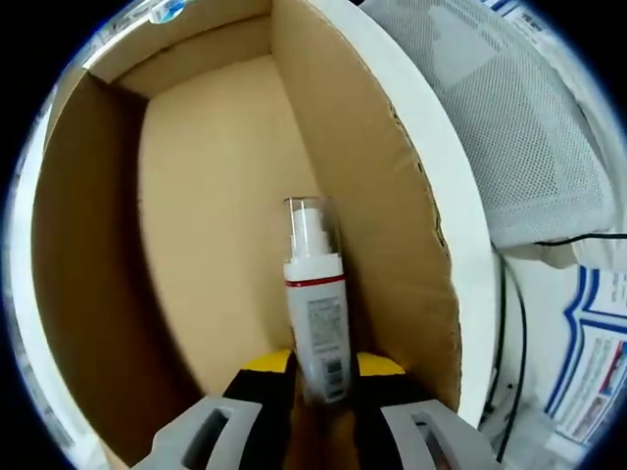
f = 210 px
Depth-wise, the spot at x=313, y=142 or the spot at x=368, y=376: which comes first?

the spot at x=368, y=376

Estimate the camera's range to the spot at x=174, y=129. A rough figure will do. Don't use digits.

ten centimetres

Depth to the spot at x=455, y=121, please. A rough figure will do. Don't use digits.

sixteen centimetres

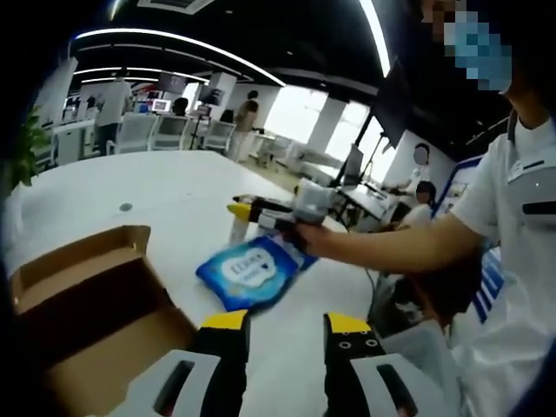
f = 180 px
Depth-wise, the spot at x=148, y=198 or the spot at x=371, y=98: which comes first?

the spot at x=148, y=198

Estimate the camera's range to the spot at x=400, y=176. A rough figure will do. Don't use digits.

three hundred forty-seven centimetres

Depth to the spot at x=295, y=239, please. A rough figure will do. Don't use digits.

thirty-eight centimetres

